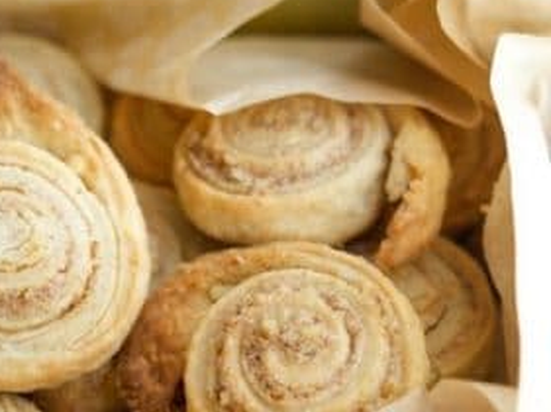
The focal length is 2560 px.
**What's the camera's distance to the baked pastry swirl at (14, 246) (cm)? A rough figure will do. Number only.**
49

